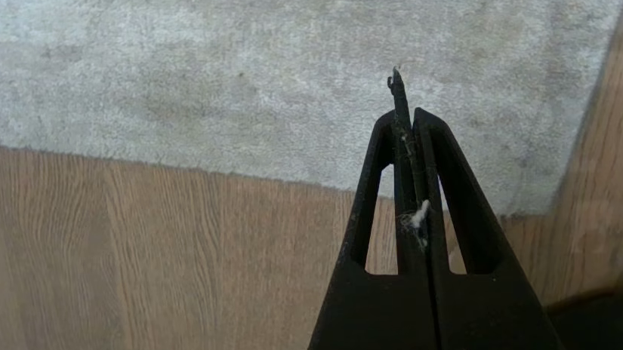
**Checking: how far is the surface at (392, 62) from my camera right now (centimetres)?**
around 45.0 centimetres

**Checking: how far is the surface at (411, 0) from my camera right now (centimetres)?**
around 42.3 centimetres

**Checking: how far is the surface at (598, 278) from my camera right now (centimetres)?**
around 53.4 centimetres

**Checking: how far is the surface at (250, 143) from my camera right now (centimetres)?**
around 50.9 centimetres

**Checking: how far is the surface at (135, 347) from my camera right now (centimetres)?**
around 67.3 centimetres

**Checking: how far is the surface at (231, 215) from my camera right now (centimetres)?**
around 56.2 centimetres

